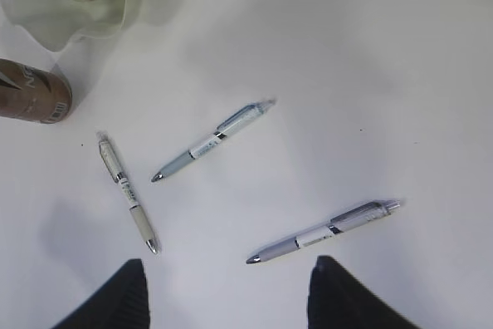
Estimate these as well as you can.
The blue-grey pen at pixel <256, 110>: still ahead of the fingertips after they advance 0.2 m in the direction they face?

yes

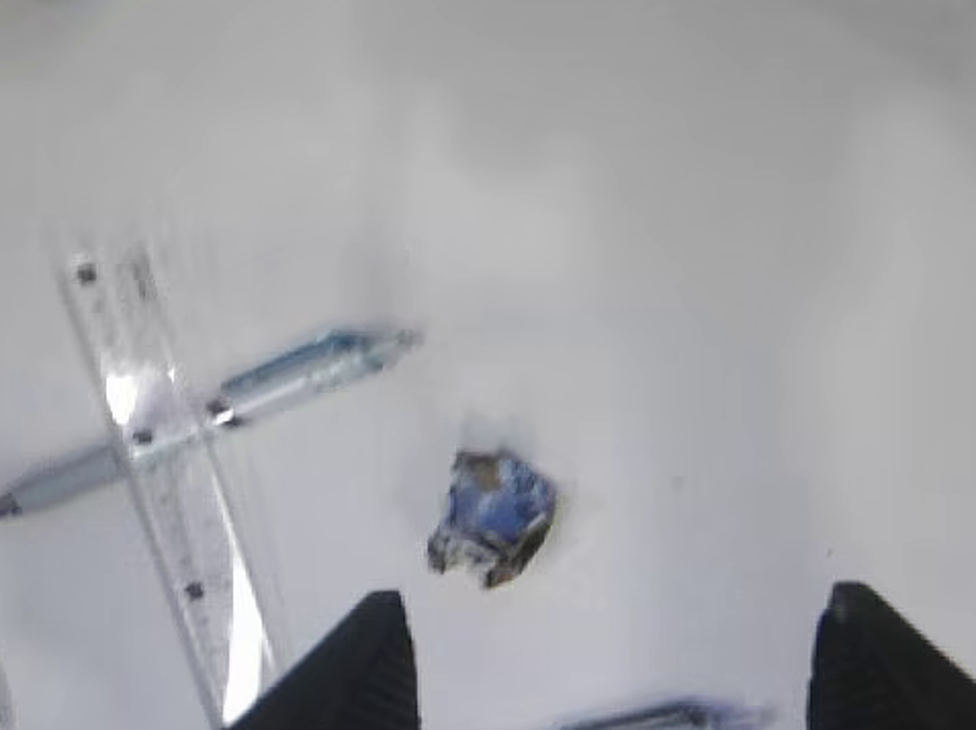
The ruler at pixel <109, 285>: still ahead of the fingertips after they advance 0.12 m in the direction they face?

yes

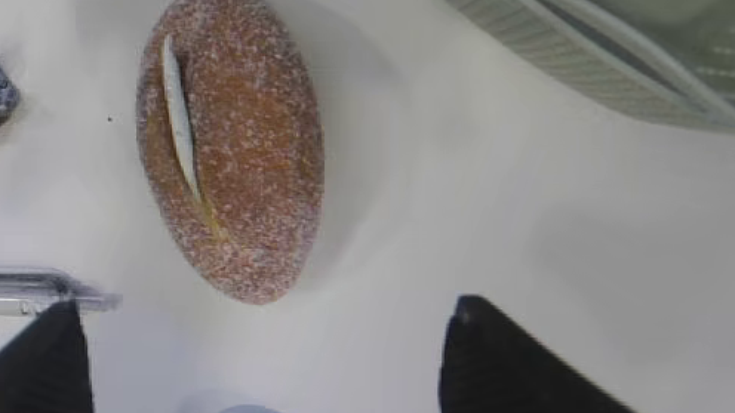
The loaf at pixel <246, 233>: still ahead of the fingertips after they advance 0.23 m in the direction they face?

no

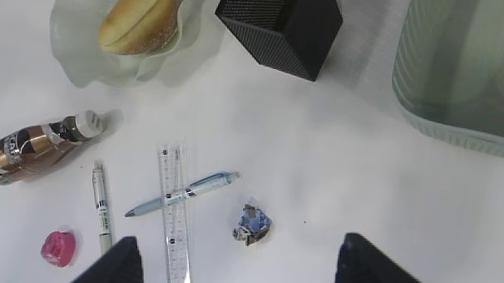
The loaf: still ahead of the fingertips after they advance 0.97 m in the direction they face?

no

